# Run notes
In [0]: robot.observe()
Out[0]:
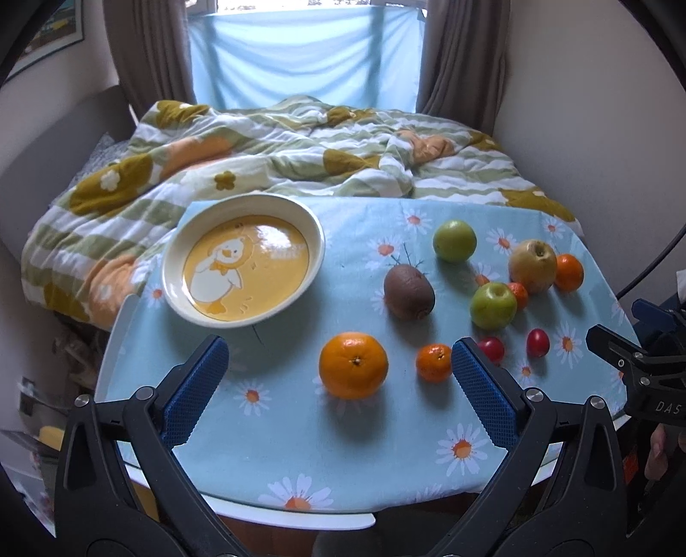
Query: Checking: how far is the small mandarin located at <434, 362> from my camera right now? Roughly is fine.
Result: Approximately 8 in
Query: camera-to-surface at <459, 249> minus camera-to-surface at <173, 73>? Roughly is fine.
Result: Approximately -25 in
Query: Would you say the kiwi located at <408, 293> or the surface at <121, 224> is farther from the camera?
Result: The surface at <121, 224>
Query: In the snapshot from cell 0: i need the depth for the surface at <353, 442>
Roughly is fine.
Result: Approximately 7 in
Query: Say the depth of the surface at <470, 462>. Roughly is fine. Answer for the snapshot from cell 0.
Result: Approximately 7 in
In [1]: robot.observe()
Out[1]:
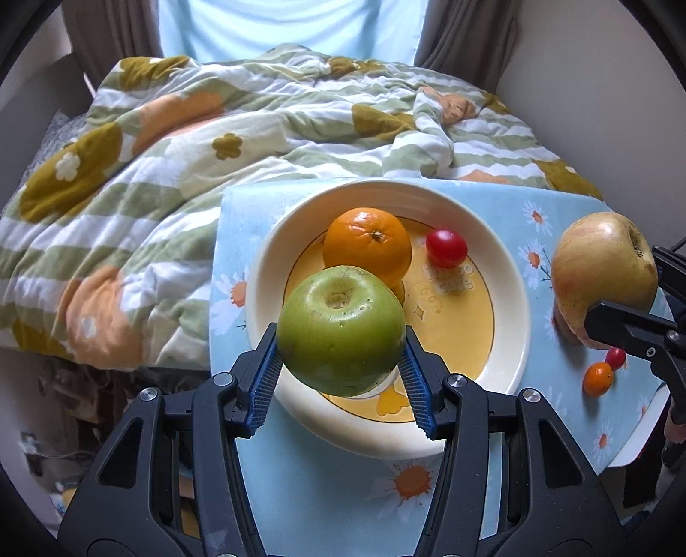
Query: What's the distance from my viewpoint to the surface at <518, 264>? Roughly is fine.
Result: Approximately 9 in
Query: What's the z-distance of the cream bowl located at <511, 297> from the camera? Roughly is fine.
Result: Approximately 7 in
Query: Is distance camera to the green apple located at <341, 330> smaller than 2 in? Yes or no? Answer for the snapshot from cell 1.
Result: No
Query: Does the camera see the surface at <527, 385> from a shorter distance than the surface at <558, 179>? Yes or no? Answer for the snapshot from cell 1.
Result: Yes
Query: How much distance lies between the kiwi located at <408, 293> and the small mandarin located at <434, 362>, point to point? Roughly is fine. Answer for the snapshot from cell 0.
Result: Approximately 3 in
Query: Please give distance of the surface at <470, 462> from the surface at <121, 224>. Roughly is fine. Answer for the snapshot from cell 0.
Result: Approximately 36 in
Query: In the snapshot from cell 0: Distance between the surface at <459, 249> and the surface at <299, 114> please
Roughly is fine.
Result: Approximately 41 in
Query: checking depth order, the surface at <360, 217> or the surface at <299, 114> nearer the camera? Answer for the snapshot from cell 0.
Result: The surface at <360, 217>
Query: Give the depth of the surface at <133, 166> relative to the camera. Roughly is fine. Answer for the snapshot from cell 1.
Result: Approximately 16 in
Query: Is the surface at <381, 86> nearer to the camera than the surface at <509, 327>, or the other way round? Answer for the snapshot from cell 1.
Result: The surface at <509, 327>
